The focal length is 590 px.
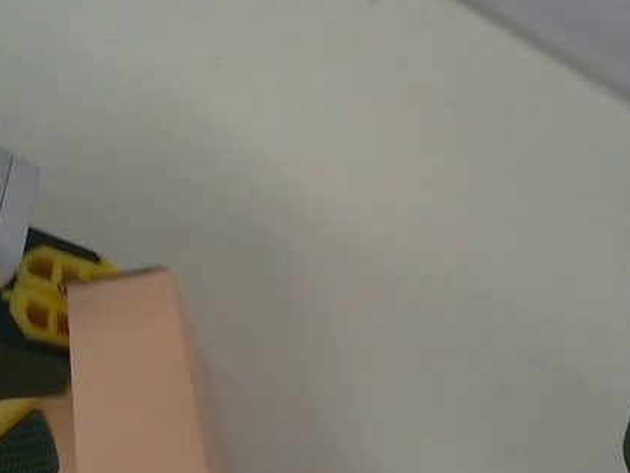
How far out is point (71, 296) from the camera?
224mm

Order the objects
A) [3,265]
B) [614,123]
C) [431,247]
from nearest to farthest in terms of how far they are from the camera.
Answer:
[3,265]
[431,247]
[614,123]

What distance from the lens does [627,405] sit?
1.050 feet

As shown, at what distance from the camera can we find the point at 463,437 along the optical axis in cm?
30.8

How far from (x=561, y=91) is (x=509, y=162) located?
0.287 ft

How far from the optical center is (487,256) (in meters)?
0.364

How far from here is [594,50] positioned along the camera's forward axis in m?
0.420

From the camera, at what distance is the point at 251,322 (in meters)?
0.334

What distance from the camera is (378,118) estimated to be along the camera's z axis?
0.417m

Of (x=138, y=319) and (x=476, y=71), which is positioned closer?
(x=138, y=319)

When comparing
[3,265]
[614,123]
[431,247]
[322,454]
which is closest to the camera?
[3,265]

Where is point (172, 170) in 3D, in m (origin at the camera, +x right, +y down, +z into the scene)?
(-0.092, -0.043, 0.384)

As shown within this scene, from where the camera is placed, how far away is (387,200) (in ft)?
1.252

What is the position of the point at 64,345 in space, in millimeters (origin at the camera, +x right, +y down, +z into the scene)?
(-93, 40, 224)

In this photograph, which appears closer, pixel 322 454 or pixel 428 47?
pixel 322 454

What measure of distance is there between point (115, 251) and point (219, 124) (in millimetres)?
114

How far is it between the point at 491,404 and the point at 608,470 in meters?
0.065

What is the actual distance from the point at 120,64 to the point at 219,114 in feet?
0.286

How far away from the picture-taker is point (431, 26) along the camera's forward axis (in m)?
0.467

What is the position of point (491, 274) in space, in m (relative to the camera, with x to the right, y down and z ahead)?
(0.108, 0.023, 0.358)

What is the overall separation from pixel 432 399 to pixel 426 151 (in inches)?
6.70

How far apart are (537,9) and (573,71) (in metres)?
0.056

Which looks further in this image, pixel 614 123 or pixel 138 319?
pixel 614 123
